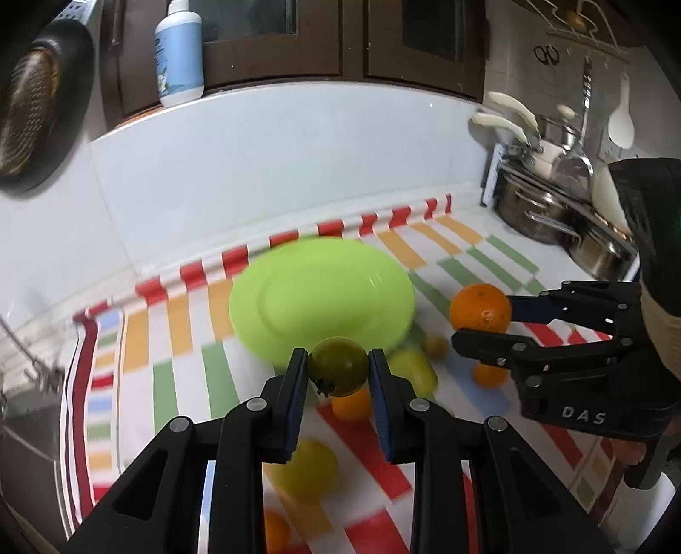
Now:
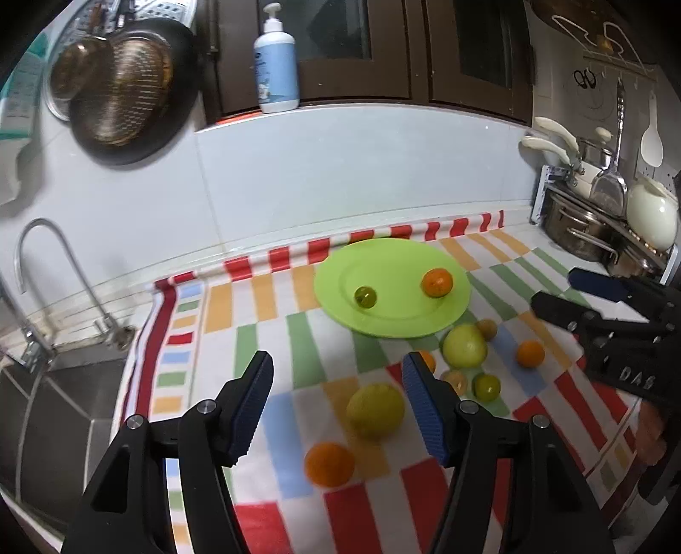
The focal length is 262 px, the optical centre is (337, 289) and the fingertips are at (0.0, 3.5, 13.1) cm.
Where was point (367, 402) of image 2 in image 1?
[297, 463]
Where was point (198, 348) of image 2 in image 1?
[119, 393]
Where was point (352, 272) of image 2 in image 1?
[273, 286]
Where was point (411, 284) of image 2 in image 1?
[343, 295]
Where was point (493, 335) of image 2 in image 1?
[444, 351]
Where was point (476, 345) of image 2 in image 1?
[422, 377]
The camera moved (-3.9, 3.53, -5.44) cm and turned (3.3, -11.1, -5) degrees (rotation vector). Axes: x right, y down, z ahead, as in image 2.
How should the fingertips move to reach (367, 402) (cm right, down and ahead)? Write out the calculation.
Match in image 1: (297, 463)
Lens distortion: too large to triangulate
Depth by eye ≈ 19.2 cm
Right of the camera ≈ 2.4 cm
Down from the camera ≈ 8.9 cm
From the fingertips = (right, down, depth) − fingertips = (2.4, 8.9, 19.2) − (0.0, 3.5, 13.1) = (2.4, 5.4, 6.1) cm
Is that point where the fingertips would close? no
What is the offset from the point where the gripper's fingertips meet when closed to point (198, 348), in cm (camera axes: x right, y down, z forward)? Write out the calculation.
Match in image 1: (119, 393)
Lens distortion: too large to triangulate
Depth by eye ≈ 29.9 cm
Right of the camera ≈ -18.0 cm
Down from the camera ≈ 7.7 cm
From the fingertips = (right, down, depth) − fingertips = (-18.0, 7.7, 29.9) − (0.0, 3.5, 13.1) = (-18.0, 4.2, 16.8) cm
Is that point where the fingertips would close? no
